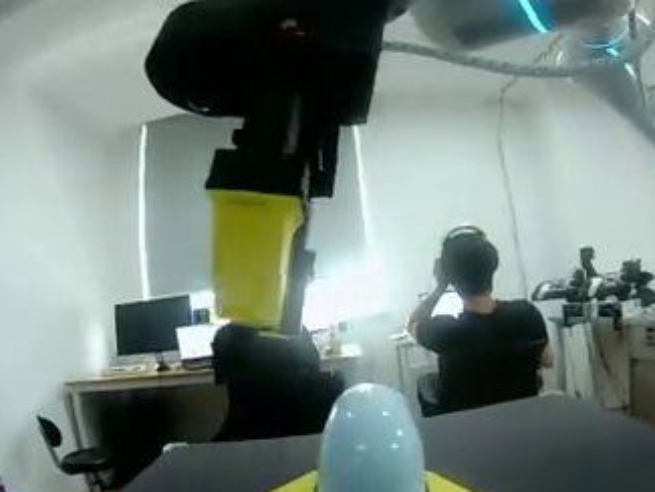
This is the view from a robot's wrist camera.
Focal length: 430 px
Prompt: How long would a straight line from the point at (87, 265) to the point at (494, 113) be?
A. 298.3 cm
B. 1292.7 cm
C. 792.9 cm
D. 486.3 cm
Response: A

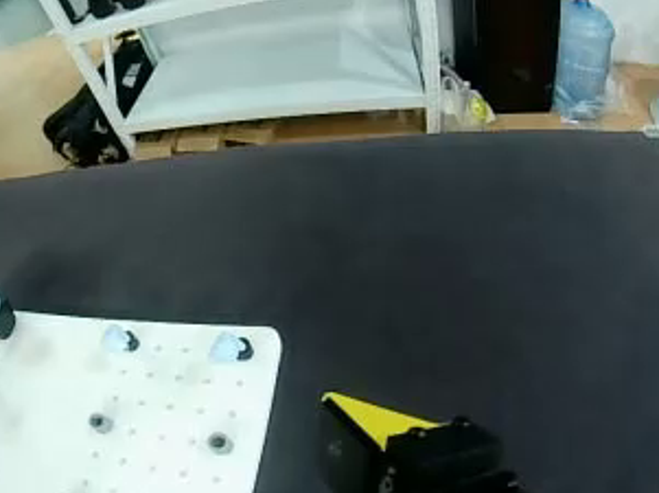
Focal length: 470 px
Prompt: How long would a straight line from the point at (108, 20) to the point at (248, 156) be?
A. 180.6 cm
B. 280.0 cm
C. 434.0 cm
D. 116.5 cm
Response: D

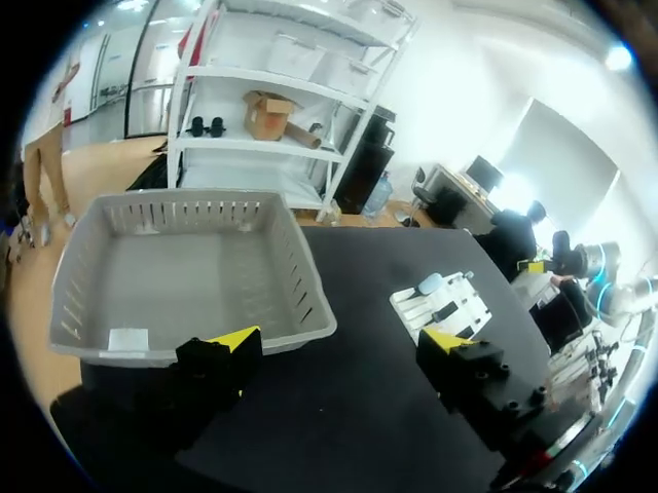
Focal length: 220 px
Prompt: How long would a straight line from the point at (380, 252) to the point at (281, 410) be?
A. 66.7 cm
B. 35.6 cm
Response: B

